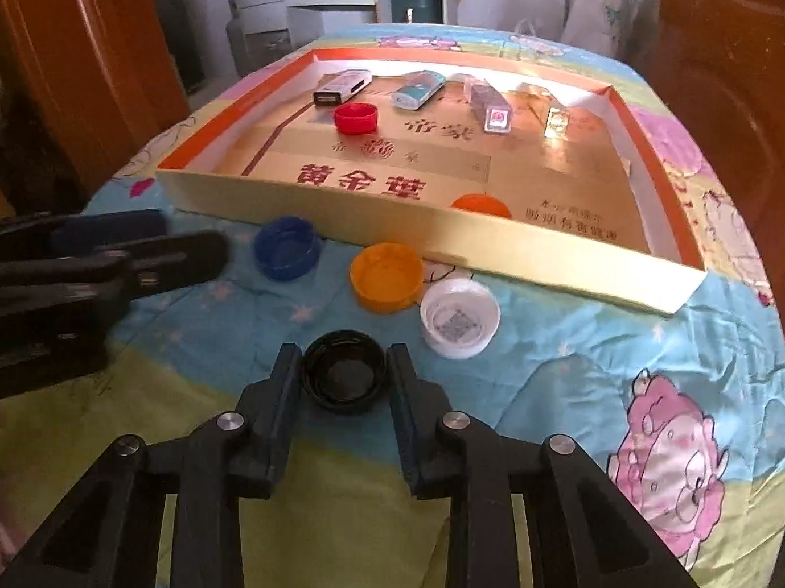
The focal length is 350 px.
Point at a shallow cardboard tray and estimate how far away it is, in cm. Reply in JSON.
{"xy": [467, 238], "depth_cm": 13.7}
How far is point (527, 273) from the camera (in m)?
0.14
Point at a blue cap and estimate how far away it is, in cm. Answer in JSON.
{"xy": [286, 248], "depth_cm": 16.5}
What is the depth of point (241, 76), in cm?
217.5
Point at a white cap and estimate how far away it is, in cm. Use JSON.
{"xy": [460, 310], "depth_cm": 12.9}
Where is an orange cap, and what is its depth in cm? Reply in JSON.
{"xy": [386, 276], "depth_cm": 14.6}
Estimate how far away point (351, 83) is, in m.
0.27
